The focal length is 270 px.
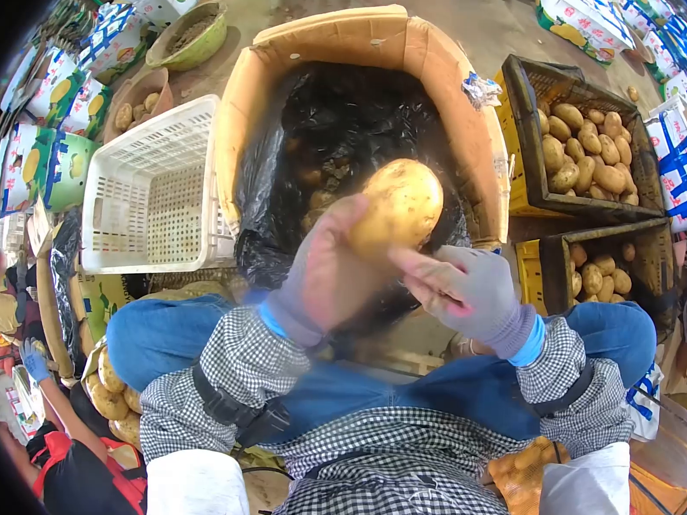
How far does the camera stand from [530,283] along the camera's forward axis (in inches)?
23.04

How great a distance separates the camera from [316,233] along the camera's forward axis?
21.7 centimetres

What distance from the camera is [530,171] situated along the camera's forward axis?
1.552 ft

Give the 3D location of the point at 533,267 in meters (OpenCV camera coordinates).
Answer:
(0.495, 0.025, 0.569)

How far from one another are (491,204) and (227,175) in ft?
1.256

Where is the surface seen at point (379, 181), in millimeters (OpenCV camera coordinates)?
(32, -68, 232)

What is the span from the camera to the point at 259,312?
229mm

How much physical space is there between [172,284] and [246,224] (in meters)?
0.639

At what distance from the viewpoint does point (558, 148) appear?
0.470 m

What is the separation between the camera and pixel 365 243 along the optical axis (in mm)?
237

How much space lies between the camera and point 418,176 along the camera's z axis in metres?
0.221

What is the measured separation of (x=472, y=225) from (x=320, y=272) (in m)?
0.292

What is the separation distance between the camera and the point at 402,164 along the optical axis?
0.771ft

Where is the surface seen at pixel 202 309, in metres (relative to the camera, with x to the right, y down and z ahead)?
(-0.188, 0.068, 0.315)

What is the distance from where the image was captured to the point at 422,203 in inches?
8.76

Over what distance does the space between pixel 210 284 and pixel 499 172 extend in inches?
28.66
